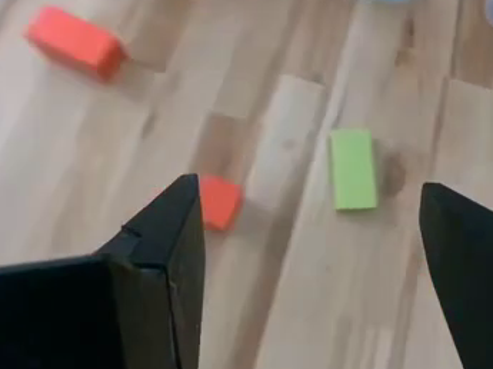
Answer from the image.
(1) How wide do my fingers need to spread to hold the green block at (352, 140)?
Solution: My estimate is 3.1 cm.
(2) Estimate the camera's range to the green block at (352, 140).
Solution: I'd say 35.4 cm.
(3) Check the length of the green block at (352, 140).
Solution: 6.1 cm, roughly.
